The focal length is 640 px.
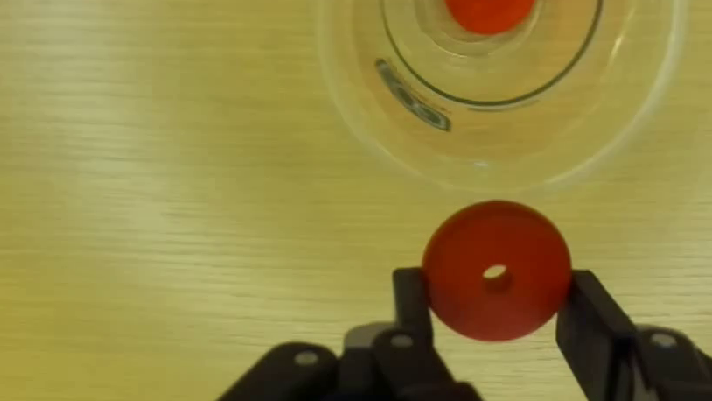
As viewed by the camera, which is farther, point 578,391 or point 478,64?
point 578,391

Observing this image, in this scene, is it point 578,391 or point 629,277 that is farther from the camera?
point 578,391

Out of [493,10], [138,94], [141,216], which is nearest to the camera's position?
[493,10]

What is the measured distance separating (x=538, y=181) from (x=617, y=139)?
0.127 ft

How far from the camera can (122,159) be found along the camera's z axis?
12.32 inches

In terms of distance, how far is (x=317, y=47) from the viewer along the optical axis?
0.28 m

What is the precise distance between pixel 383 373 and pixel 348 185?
0.20 m

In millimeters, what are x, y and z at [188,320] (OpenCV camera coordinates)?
(-89, 64, 345)

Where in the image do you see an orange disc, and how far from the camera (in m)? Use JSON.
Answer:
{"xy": [498, 311], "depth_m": 0.157}

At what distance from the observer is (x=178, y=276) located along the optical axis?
335 millimetres

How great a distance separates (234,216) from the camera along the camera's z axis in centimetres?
31.8

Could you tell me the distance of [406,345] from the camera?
0.12 meters

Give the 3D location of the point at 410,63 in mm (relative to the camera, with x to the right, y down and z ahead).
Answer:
(24, -59, 280)

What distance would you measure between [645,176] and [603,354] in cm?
18.0

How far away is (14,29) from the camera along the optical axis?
0.29m

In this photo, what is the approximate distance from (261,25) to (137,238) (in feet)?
0.42

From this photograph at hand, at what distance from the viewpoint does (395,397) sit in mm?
104

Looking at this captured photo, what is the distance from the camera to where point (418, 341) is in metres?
0.12
